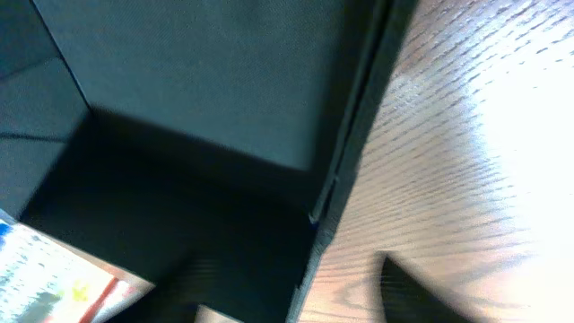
Which is nearer in depth, point (271,229) or point (469,171)? Tell me briefly.
Answer: The closer one is point (469,171).
Is point (389,194) farther from the camera than point (439,170)?
Answer: Yes
Guess how far point (326,288) is from the lens. Tell me briefly.
Answer: Roughly 0.281 m.
Depth of point (537,310) from the viewer? Tell me briefly.
Answer: 0.187 m or so.
